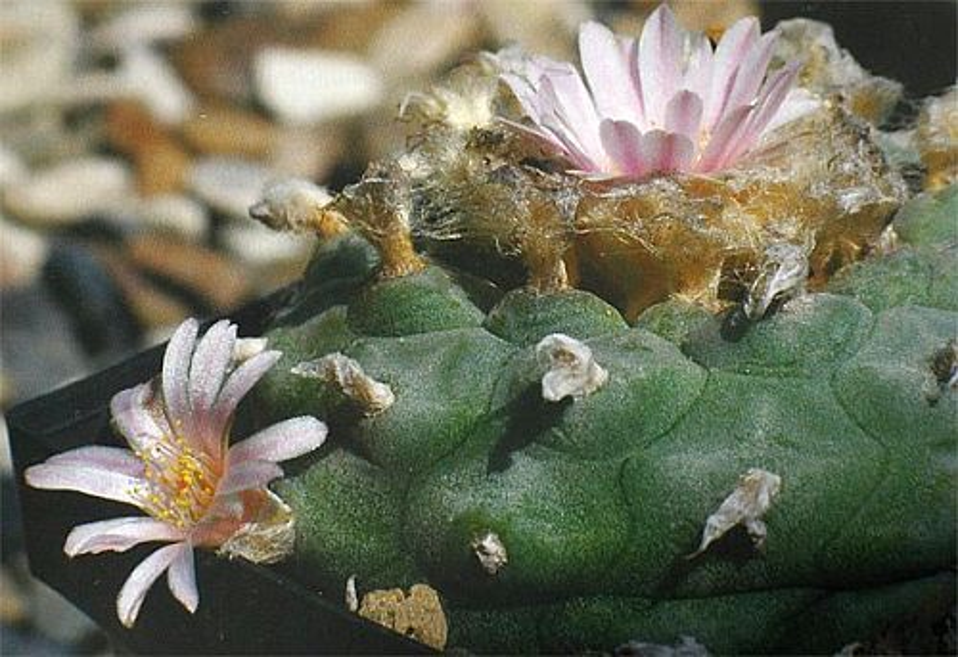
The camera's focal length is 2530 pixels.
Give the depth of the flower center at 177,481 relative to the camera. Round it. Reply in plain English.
Estimated at 20 cm.
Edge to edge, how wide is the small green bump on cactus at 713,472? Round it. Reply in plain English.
Close to 2 cm.
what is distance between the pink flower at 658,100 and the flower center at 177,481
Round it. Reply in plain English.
Close to 5 cm.
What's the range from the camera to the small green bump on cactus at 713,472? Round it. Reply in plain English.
It's 18 cm away.
